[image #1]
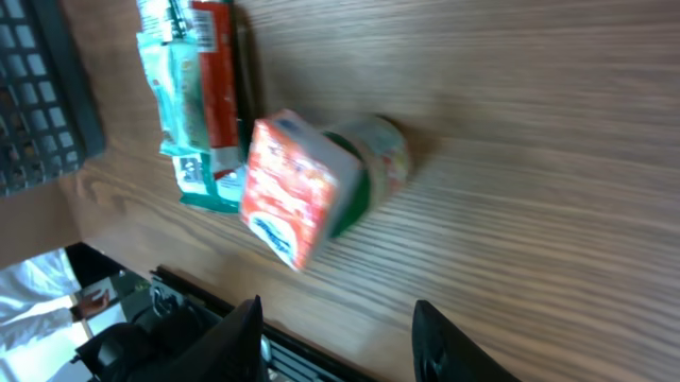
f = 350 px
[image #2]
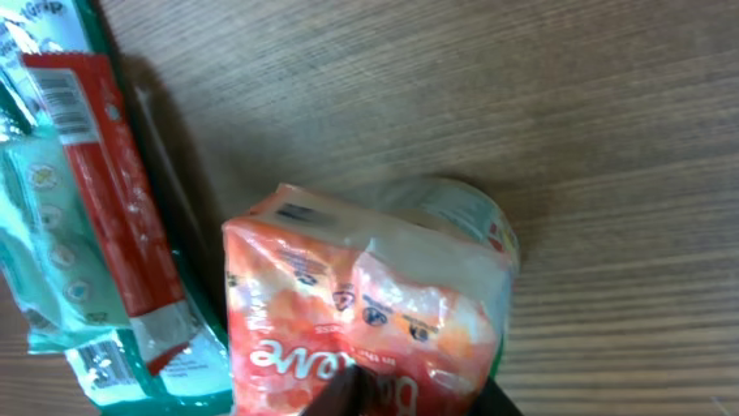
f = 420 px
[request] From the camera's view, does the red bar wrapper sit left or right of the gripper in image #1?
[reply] left
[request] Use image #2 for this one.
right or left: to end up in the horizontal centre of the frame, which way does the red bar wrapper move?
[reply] right
